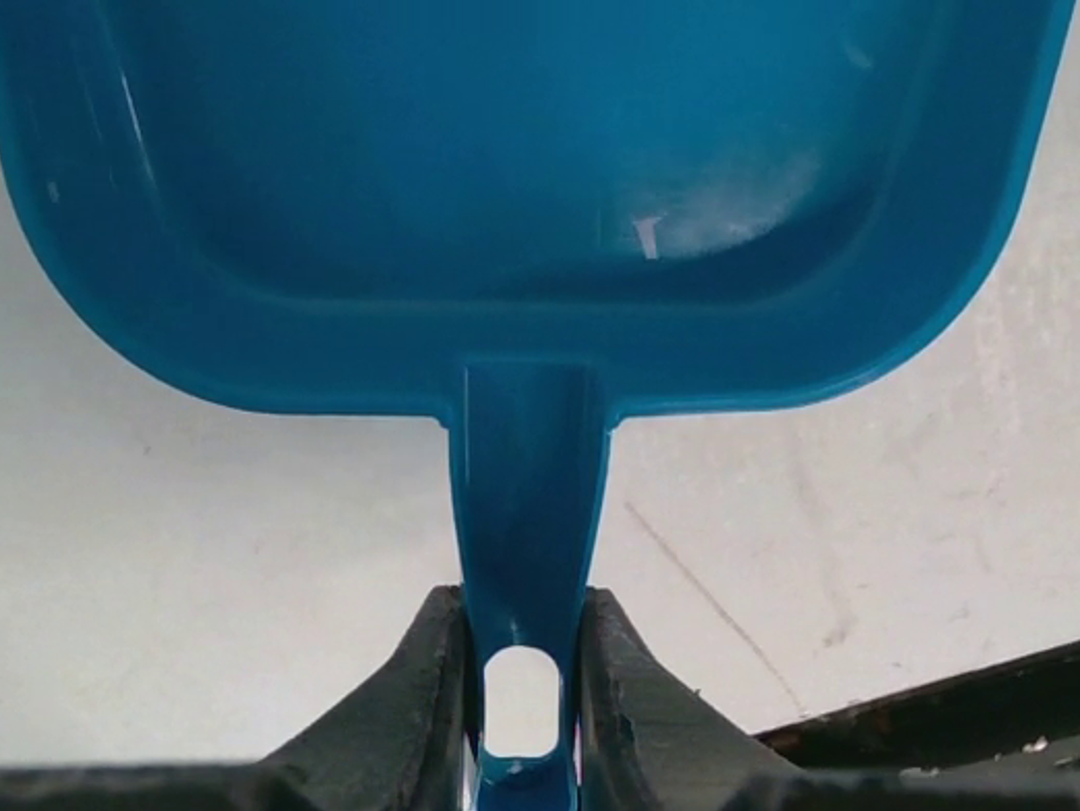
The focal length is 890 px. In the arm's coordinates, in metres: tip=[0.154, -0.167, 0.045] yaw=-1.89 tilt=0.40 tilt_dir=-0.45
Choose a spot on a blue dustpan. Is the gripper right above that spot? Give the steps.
Blue dustpan: at (491, 185)
Going straight down, the gripper lands at: (526, 500)
Error right in the picture: about -0.005 m
Error up in the picture: about 0.067 m
Picture right, in the arm's axes = (cos(yaw), sin(yaw)) = (cos(-1.89), sin(-1.89)) = (-0.314, -0.949)
Picture up, in the arm's axes = (-sin(yaw), cos(yaw)) = (0.949, -0.314)
Move = error right * picture right + error up * picture up = -0.005 * (-0.314, -0.949) + 0.067 * (0.949, -0.314) = (0.065, -0.016) m
Goal = tip + move = (0.154, -0.167) + (0.065, -0.016) = (0.219, -0.183) m
Distance to move = sqrt(0.065^2 + (-0.016)^2) = 0.067 m
Lined up (within 0.02 m)? 0.067 >= 0.02, so no
